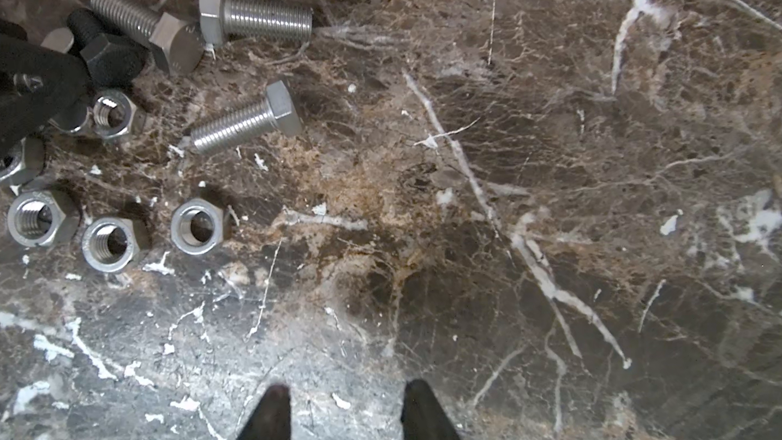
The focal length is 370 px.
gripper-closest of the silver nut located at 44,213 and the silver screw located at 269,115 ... the silver screw
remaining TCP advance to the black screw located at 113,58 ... 11.2 centimetres
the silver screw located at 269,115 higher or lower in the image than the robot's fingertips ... higher
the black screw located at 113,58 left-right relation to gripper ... left
